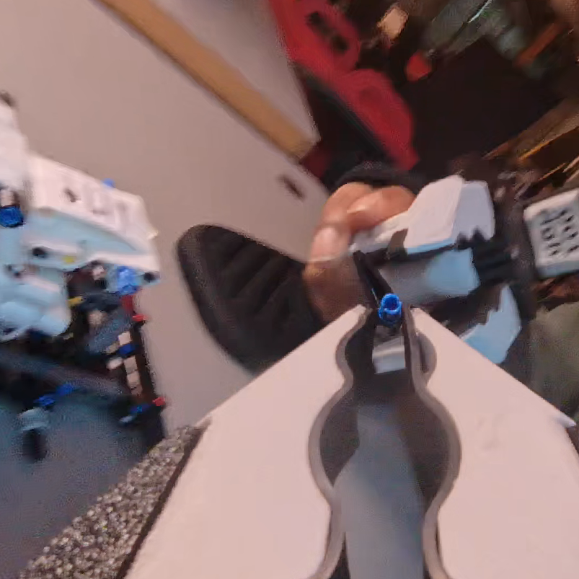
Which object, the point at (197, 526) or the point at (280, 96), has more distance to the camera? Tell me briefly.

The point at (280, 96) lies farther out.

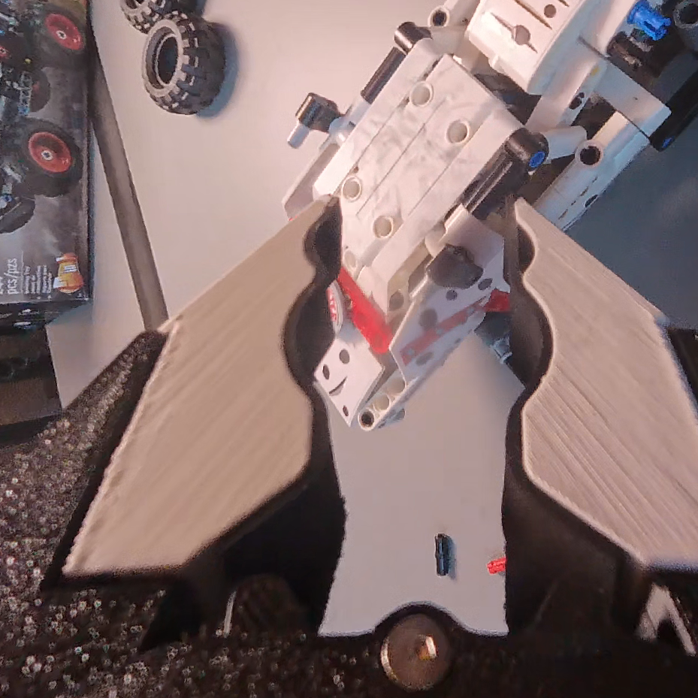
Which object, the point at (154, 265) or the point at (203, 435), has more distance to the camera? Tell me briefly.

The point at (154, 265) lies farther out.

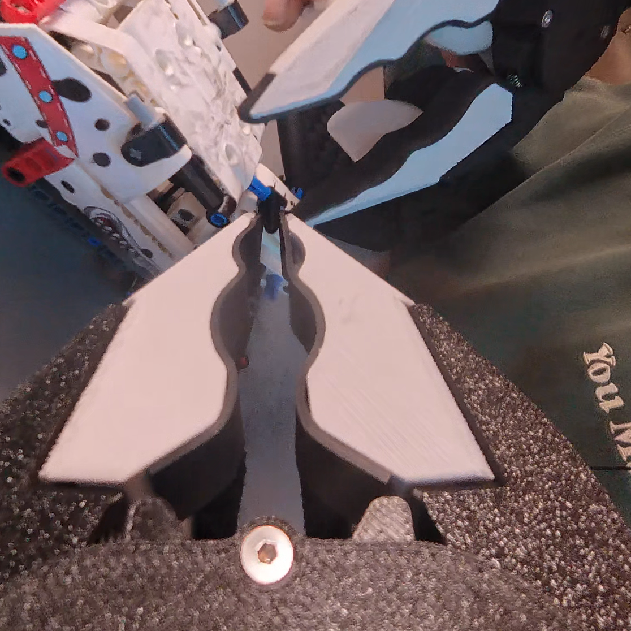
Which object, the point at (80, 126) or the point at (212, 1), has more distance to the camera? Tell me briefly.

The point at (212, 1) lies farther out.

